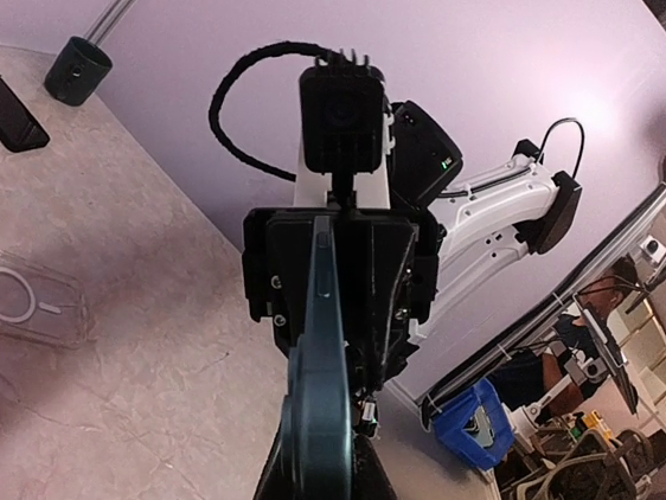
Seen from the camera, the point at (160, 47) lies further off than the point at (44, 297) by about 399 mm.
Seen from the camera, the point at (618, 20) lies further off than the point at (315, 406) by about 522 mm.
Seen from the camera, the point at (576, 2) lies further off than the point at (348, 460) by about 531 mm.
Measured from the camera, the point at (620, 235) is 679 mm away.
